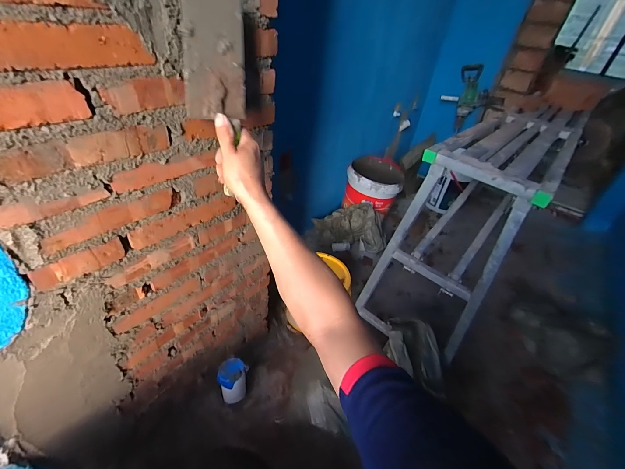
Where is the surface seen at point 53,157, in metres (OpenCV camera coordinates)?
(-0.334, -0.100, 0.375)

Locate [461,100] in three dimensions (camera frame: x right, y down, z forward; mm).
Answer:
(964, -868, 1882)

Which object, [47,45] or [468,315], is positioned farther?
[468,315]

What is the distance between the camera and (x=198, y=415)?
2.884 ft

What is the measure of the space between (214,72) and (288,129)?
1132 mm

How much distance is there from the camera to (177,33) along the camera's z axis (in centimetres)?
41.4

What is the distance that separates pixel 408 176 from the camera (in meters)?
2.34

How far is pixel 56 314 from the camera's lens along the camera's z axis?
465mm

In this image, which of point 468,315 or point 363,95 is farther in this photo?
point 363,95

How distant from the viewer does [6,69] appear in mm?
312

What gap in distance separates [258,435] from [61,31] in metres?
1.01

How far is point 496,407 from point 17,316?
1.33 metres

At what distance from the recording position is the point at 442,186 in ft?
6.41

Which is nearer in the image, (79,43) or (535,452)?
(79,43)

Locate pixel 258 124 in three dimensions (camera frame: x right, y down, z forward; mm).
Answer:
(-114, -231, 610)

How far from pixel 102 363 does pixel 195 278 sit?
9.28 inches

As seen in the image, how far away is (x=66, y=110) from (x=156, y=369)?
24.26 inches

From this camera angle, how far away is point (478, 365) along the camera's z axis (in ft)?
3.63

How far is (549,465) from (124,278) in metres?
1.32

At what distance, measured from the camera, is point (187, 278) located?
26.06 inches

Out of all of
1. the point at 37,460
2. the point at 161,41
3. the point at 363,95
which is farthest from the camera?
the point at 363,95

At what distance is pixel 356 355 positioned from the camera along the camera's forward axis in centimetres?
36.9

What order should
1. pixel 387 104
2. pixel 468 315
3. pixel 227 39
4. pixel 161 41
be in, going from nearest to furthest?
pixel 161 41 → pixel 227 39 → pixel 468 315 → pixel 387 104
